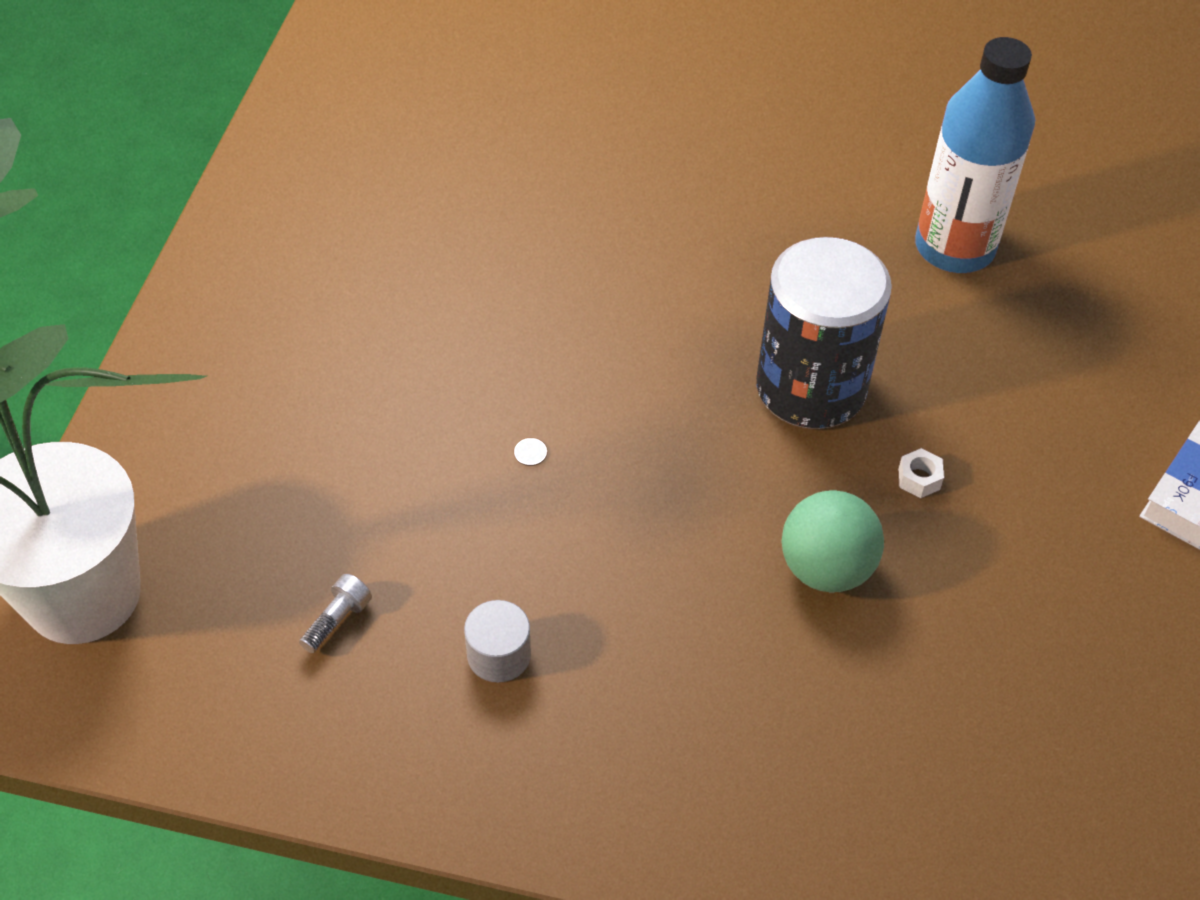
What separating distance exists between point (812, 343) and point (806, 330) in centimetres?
1.1

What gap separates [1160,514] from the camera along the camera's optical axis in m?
1.025

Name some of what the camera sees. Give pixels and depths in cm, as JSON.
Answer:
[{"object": "cylinder", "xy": [498, 641], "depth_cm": 94.0}, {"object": "nut", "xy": [924, 464], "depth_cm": 105.0}]

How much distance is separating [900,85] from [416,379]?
46.4 cm

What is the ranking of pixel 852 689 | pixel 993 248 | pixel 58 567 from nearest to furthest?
1. pixel 58 567
2. pixel 852 689
3. pixel 993 248

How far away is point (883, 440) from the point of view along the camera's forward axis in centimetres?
106.9

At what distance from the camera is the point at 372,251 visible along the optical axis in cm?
116.2

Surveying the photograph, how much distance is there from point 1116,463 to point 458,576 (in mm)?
431

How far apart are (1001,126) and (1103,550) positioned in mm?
279

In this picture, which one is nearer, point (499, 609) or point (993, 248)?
point (499, 609)

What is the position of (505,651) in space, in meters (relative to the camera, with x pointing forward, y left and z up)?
(0.936, 0.054, -0.115)

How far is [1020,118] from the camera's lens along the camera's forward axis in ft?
3.463

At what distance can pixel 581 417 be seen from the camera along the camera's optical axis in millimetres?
1076

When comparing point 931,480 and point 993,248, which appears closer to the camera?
point 931,480

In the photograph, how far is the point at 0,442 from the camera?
7.254 ft

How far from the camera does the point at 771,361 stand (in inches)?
41.06

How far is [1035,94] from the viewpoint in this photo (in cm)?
126.9

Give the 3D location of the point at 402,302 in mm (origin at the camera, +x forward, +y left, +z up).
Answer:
(1134, 137, 102)
